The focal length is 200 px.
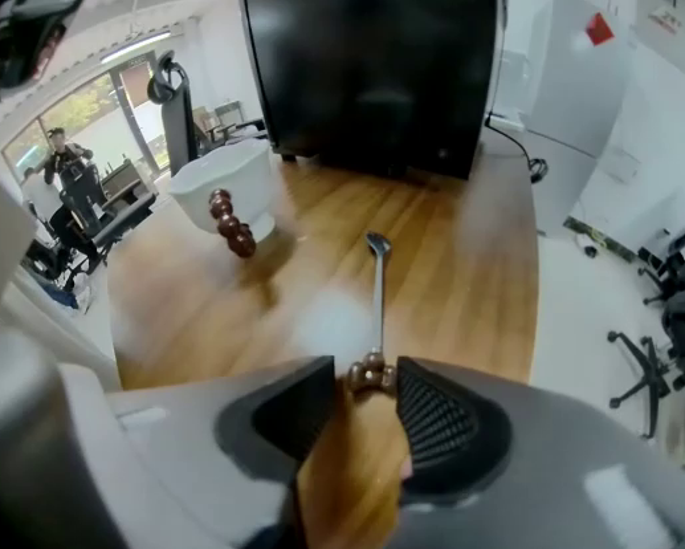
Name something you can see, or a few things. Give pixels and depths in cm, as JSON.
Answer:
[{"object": "spoon", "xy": [378, 289], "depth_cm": 14.7}]

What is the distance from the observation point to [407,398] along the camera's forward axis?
0.11 meters

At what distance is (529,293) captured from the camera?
12.3 cm

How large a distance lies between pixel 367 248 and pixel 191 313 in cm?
17.4

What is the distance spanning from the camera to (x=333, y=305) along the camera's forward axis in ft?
0.49

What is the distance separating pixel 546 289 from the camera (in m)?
0.79

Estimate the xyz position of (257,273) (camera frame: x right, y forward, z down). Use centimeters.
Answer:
(-7.9, 18.0, 0.0)

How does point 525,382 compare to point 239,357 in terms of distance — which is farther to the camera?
point 239,357

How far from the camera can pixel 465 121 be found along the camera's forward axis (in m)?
0.15

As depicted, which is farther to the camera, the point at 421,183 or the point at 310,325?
the point at 421,183

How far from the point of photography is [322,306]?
15.0cm

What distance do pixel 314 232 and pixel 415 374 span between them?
0.16 meters

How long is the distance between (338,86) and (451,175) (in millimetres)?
183

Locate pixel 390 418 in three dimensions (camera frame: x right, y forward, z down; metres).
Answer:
(0.025, 0.098, 0.082)

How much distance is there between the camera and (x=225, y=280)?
0.18 metres

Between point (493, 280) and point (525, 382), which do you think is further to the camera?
point (493, 280)

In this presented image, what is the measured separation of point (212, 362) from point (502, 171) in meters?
0.45

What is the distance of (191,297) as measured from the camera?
6.88 inches
